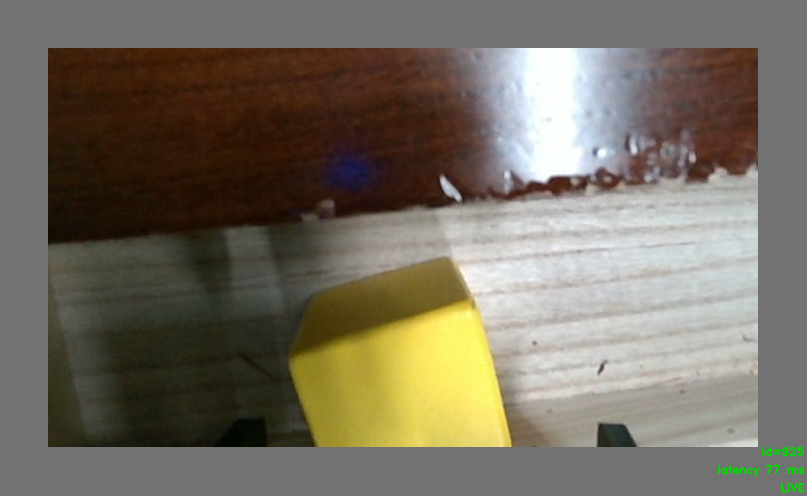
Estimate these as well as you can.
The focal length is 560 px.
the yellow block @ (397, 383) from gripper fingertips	1.3 inches.
